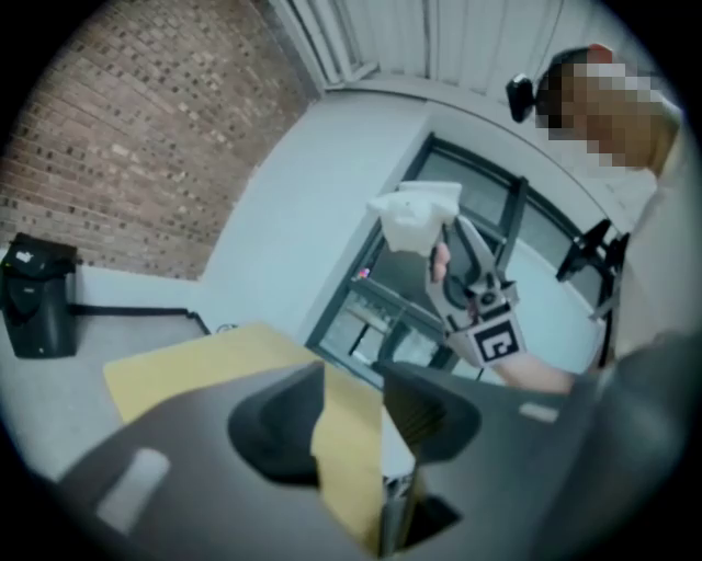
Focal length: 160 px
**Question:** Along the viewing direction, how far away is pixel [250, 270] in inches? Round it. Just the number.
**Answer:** 44

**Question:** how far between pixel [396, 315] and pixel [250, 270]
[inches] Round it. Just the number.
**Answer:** 44

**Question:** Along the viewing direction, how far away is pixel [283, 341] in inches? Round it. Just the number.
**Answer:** 25

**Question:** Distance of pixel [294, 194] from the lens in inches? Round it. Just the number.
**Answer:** 43

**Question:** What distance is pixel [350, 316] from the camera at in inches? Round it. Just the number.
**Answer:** 72

